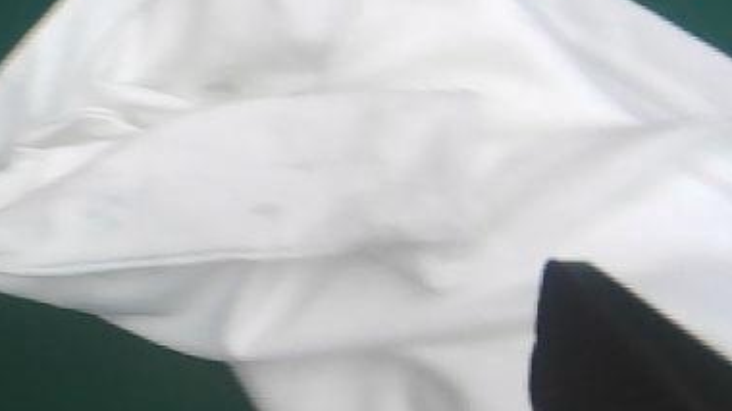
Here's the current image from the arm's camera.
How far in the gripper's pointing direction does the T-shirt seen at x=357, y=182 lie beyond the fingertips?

5.9 in.

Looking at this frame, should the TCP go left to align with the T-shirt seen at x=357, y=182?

No.

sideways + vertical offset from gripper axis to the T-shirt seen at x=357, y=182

Right 1.3 in, down 2.2 in.

